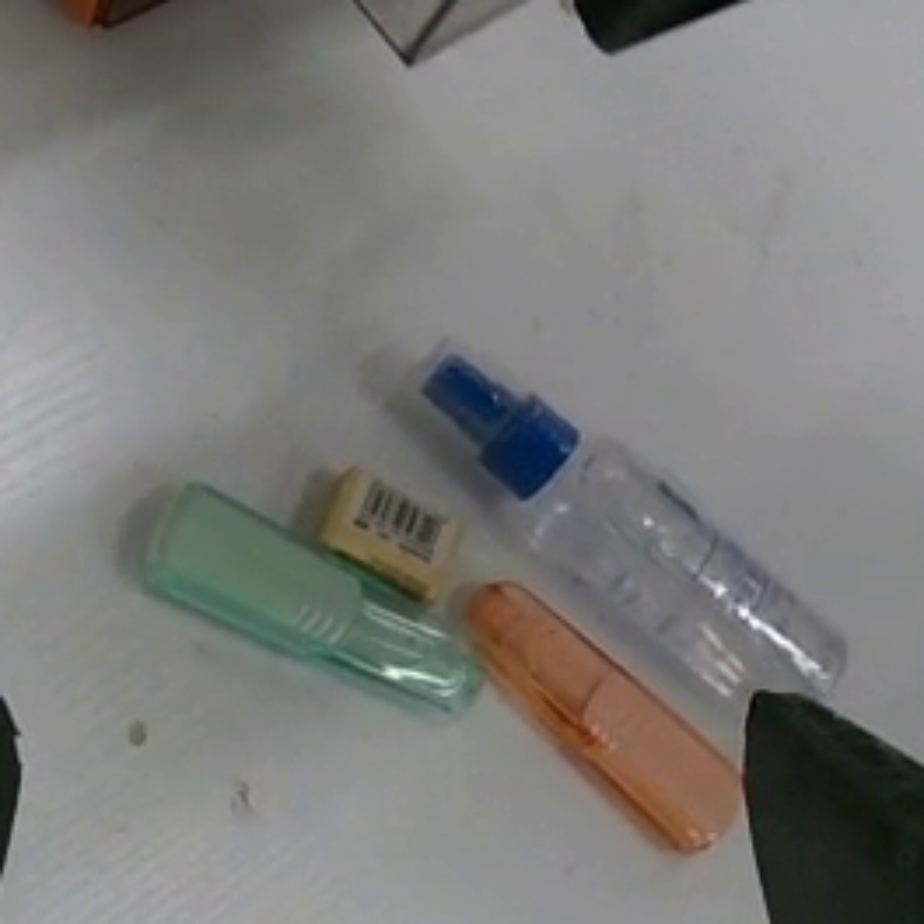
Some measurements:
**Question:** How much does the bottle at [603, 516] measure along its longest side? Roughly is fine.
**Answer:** 14 centimeters

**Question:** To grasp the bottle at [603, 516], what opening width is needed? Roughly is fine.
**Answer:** 3 centimeters

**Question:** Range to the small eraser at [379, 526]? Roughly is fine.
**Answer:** 32 centimeters

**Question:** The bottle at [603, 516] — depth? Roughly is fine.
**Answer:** 35 centimeters

